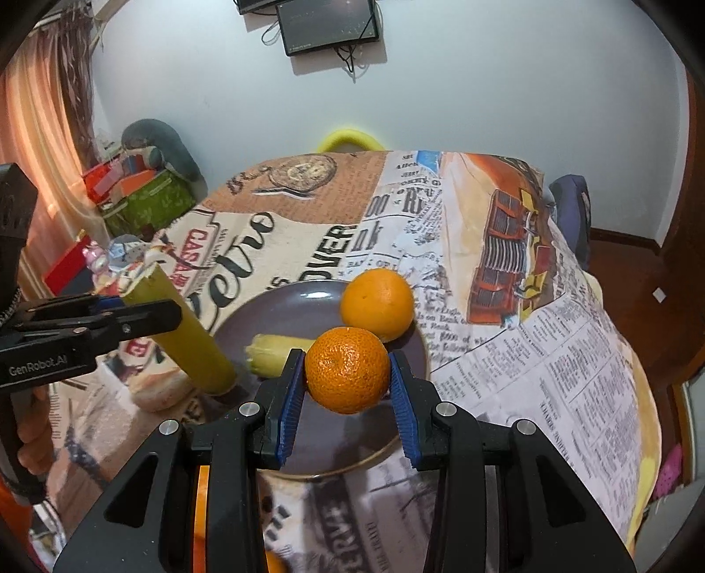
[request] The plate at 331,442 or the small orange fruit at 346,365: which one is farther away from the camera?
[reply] plate
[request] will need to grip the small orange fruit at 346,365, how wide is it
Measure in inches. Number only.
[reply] 1.3
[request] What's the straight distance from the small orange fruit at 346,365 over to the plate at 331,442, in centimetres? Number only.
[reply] 10.6
